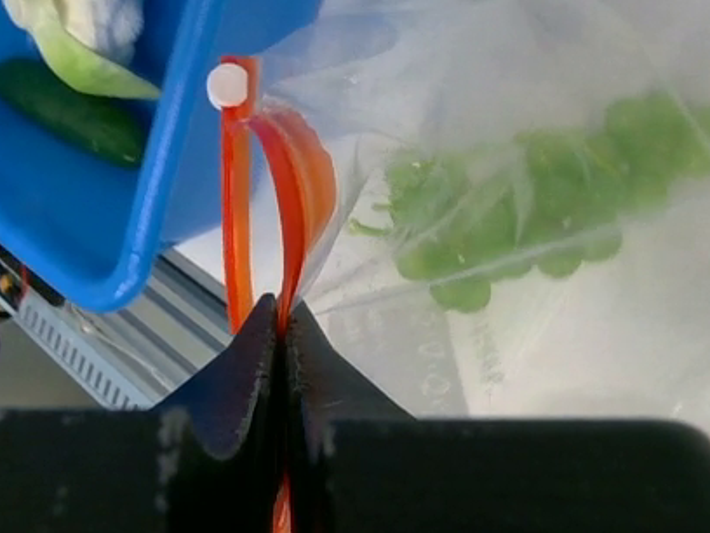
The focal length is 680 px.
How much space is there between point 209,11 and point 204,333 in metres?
0.252

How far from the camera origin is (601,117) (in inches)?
12.91

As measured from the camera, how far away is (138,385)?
512 millimetres

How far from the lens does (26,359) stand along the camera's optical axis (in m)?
0.579

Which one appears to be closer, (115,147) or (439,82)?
(439,82)

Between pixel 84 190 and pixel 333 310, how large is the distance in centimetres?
17.5

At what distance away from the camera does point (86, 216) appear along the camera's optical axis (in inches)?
15.41

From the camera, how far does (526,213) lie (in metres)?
0.353

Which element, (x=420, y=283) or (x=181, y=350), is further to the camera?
(x=181, y=350)

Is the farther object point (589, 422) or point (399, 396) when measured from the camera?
point (399, 396)

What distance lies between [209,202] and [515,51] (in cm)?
18.0

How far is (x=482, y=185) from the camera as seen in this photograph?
362 mm

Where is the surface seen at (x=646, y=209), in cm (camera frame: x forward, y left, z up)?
(32.8, -13.4, 2.7)

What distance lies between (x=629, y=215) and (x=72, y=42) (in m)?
0.328

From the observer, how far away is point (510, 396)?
0.380 metres

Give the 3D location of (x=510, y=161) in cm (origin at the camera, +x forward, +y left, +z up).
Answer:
(35.4, -7.9, 5.4)

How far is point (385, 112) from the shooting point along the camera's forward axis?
0.382 metres
